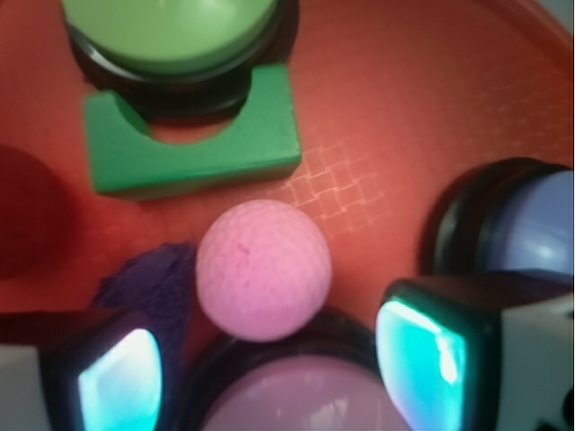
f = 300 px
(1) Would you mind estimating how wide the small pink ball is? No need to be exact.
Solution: 4 centimetres.
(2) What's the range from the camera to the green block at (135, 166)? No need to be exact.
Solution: 8 centimetres.
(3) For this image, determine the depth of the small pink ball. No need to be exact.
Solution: 8 centimetres.
